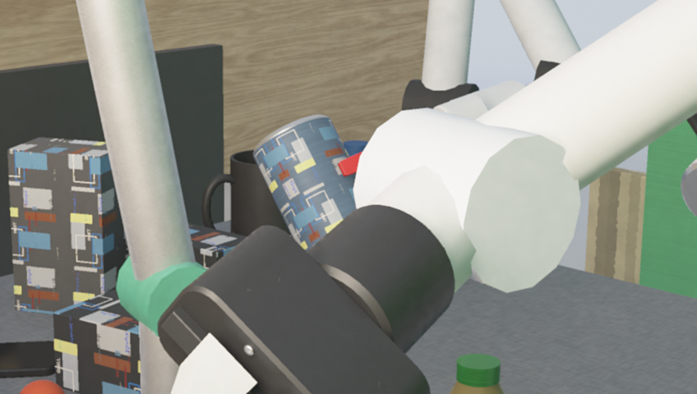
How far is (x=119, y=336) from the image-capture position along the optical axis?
3.763 ft

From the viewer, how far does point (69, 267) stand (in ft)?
4.474

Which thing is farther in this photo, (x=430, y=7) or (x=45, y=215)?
(x=430, y=7)

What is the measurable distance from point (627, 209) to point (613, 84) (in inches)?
129.40

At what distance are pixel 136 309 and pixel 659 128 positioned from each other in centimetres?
39.3

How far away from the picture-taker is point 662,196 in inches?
126.71

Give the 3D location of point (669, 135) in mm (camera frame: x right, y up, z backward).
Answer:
(725, 138, -3180)

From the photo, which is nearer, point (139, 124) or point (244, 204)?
point (139, 124)

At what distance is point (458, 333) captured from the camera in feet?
4.409

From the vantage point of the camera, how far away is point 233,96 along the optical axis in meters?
5.105

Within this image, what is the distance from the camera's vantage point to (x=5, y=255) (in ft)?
5.573

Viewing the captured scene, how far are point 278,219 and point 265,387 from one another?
93.1cm

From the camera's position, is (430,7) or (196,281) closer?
(196,281)

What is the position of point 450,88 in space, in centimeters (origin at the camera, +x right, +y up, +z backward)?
(10.7, 11.4, -147.8)

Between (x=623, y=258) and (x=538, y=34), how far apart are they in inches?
106.67

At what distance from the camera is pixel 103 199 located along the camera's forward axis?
4.398ft

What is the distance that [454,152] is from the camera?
714 mm

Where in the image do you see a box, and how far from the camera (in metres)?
(63,223), 1.354 metres
